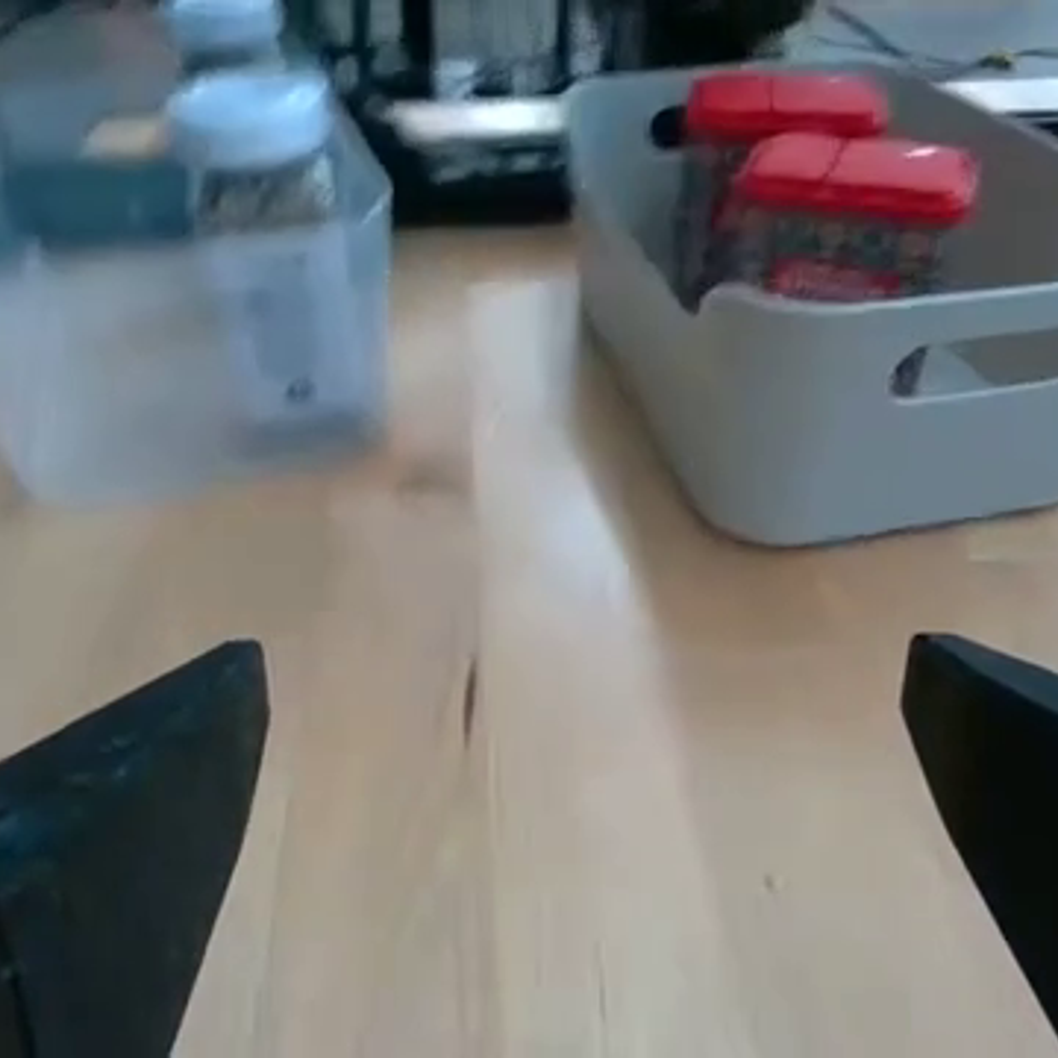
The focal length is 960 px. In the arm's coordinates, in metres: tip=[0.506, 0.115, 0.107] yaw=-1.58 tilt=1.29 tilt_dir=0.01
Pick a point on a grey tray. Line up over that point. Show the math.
Grey tray: pixel (886, 327)
Where the gripper would land: below the image
Error right in the image ≈ 0.085 m
Error up in the image ≈ 0.141 m
Image right, in the arm's axes = (cos(yaw), sin(yaw)) = (cos(-1.58), sin(-1.58)) = (-0.009, -1.000)
Image up, in the arm's axes = (-sin(yaw), cos(yaw)) = (1.000, -0.009)
Move = error right × image right + error up × image up = 0.085 × (-0.009, -1.000) + 0.141 × (1.000, -0.009) = (0.140, -0.086) m
Goal = tip + move = (0.506, 0.115) + (0.140, -0.086) = (0.646, 0.029) m
Distance to move = √(0.140² + (-0.086)²) = 0.164 m
Lined up before the move (within 0.02 m)? 0.164 ≥ 0.02, so no
